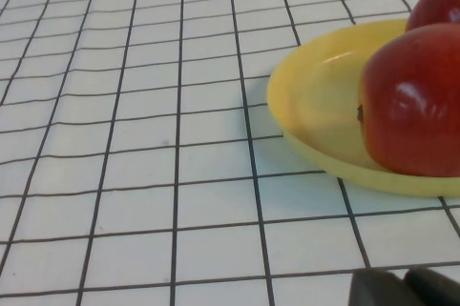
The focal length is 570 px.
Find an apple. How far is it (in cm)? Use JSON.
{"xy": [421, 82], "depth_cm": 27.0}
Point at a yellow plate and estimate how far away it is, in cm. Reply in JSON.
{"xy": [313, 85], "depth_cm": 40.8}
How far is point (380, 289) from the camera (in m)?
0.097
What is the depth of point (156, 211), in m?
0.336
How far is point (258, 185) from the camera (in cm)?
33.8
